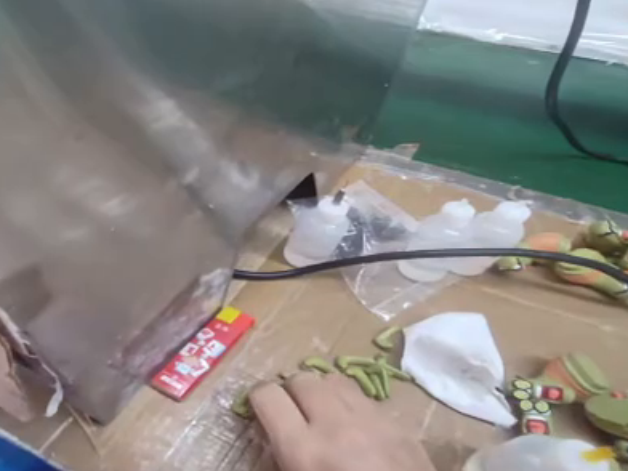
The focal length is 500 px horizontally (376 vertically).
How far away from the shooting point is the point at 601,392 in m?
0.345

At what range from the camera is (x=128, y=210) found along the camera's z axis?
15.43 inches

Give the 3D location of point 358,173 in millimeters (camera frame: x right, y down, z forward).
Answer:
(37, -78, 495)

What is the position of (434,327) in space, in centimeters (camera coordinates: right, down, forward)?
(7.5, 8.1, 36.4)

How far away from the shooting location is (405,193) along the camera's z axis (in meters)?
0.483

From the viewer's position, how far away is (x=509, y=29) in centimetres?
78.0

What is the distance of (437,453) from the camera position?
31.8 centimetres

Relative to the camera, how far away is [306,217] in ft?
1.205

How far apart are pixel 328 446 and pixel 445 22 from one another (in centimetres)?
78.7

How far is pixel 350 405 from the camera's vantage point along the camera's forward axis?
0.260 meters

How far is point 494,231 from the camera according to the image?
37.9cm

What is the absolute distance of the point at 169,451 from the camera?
28.2 centimetres

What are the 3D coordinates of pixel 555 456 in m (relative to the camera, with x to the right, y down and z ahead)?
(0.101, 0.128, 0.250)
